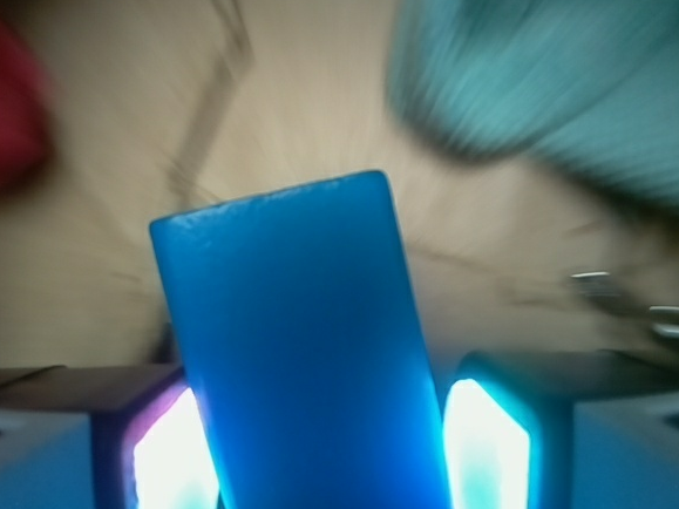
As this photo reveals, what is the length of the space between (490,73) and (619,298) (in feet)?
0.187

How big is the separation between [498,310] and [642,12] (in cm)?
6.5

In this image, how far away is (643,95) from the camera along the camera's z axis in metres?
0.069

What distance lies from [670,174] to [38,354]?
144 mm

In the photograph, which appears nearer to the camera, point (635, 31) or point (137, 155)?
point (635, 31)

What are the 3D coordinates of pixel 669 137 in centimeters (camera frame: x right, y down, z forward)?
(6.0, -2.1, 6.8)

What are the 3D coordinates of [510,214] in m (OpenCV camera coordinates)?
(0.038, -0.009, 0.086)

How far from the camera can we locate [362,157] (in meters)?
0.087

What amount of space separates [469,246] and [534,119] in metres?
0.029

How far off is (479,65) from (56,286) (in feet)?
0.351

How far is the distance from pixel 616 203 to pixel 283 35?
84 mm

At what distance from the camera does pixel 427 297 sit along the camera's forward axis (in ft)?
0.287

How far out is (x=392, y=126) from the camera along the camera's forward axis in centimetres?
8.6

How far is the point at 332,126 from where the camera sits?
87 mm

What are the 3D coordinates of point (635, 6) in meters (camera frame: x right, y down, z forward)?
(0.056, -0.046, 0.067)

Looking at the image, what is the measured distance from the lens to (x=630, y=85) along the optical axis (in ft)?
0.229

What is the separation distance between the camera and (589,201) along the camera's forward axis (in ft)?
0.280

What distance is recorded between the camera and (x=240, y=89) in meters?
0.087

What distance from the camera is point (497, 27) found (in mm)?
69
